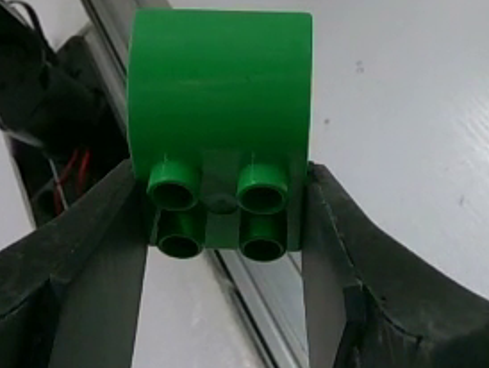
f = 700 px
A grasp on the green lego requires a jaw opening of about 3.1 cm.
